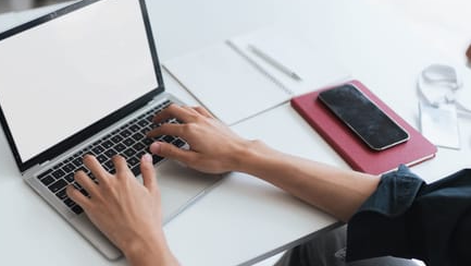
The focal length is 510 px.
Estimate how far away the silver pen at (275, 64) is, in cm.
107.2
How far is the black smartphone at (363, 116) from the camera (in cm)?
91.9
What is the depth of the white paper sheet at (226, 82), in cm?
101.6
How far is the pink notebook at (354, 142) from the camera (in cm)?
88.6
